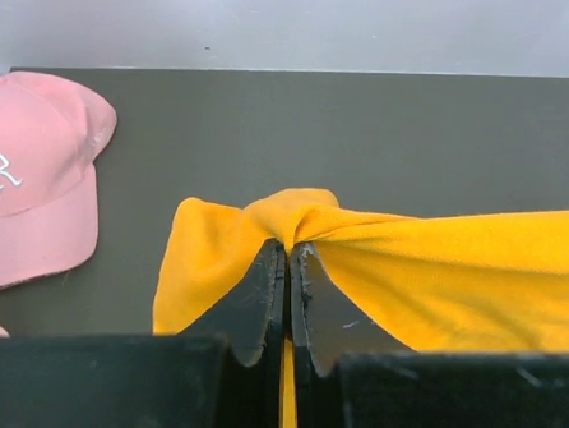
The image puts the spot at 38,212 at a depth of 52.8 cm.
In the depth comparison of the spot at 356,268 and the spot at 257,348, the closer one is the spot at 257,348.
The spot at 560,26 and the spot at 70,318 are 69.5 cm apart.
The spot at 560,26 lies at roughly 63.9 cm from the camera.
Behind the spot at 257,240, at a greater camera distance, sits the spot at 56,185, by 38.7 cm.
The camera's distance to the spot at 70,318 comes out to 51.8 cm.
